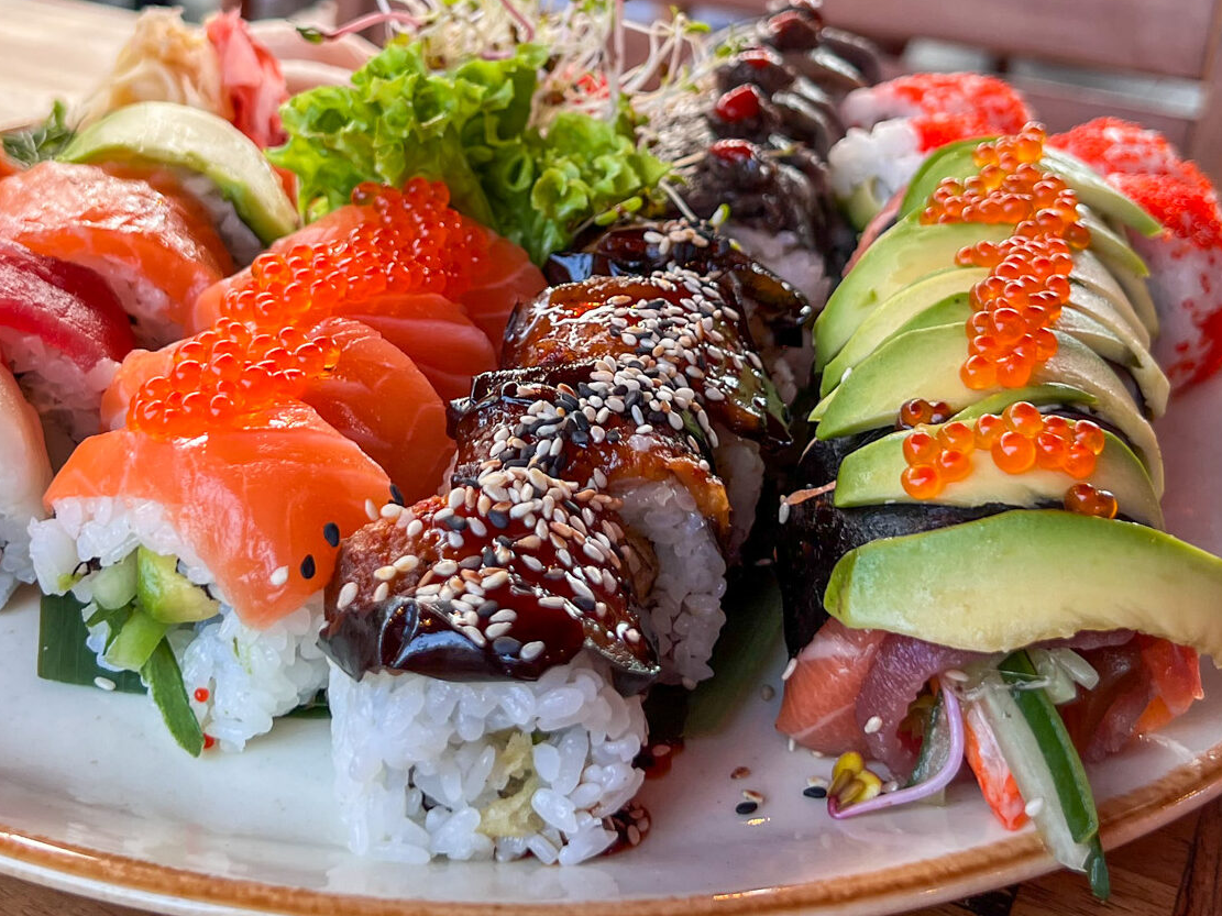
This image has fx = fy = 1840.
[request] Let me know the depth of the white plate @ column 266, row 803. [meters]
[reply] It's 0.293 m away.
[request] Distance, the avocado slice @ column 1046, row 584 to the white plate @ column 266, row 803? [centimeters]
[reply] The distance is about 12.5 cm.
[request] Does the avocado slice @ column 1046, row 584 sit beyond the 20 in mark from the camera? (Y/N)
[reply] N
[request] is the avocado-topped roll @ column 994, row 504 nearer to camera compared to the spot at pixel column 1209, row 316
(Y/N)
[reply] Y
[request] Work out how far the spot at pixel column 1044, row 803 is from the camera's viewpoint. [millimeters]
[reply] I'd estimate 266 mm.
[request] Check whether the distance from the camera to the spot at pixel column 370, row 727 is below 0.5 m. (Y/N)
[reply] Y
